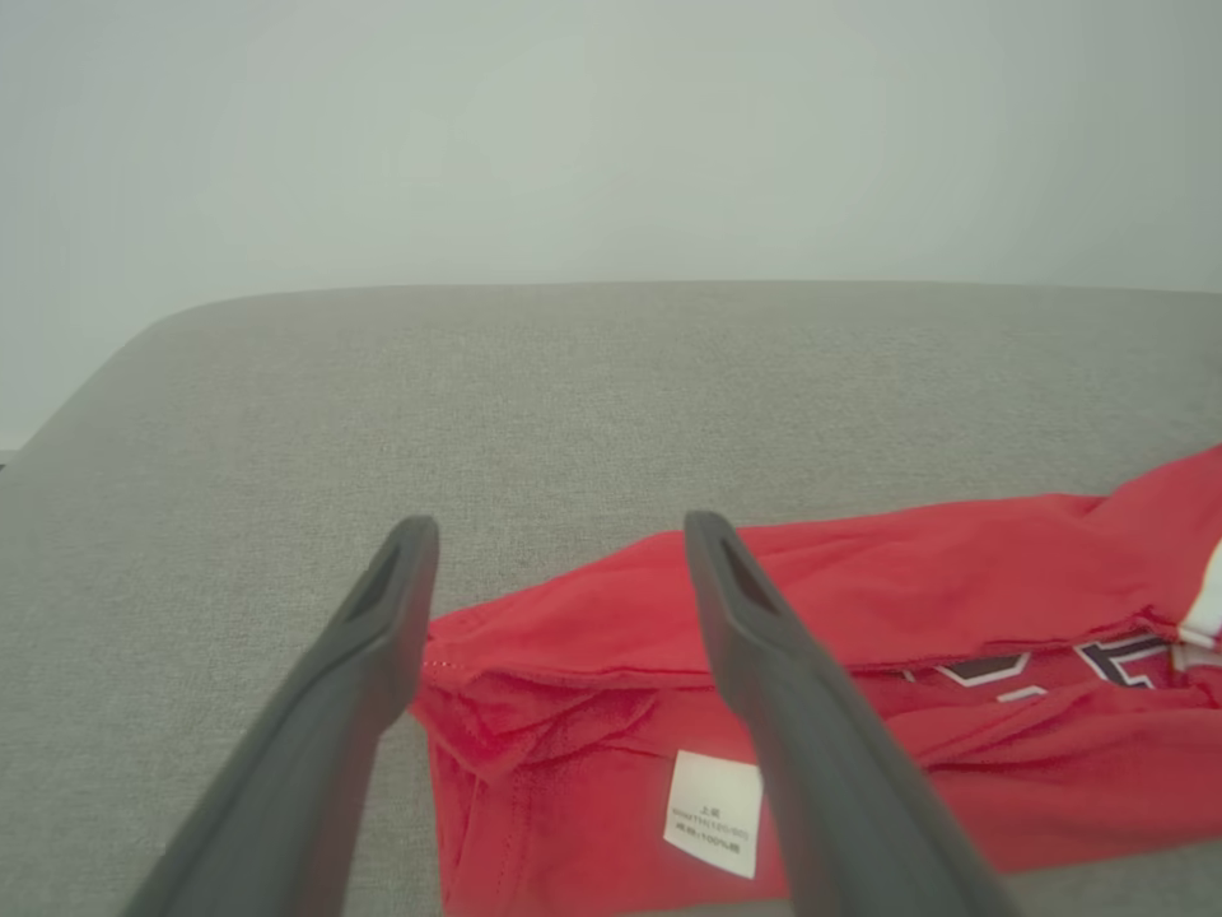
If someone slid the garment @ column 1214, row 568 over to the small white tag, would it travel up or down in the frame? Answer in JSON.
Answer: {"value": "down"}
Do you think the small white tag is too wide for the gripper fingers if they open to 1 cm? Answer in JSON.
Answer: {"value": true}
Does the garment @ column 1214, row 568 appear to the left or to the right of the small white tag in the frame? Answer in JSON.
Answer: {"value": "right"}
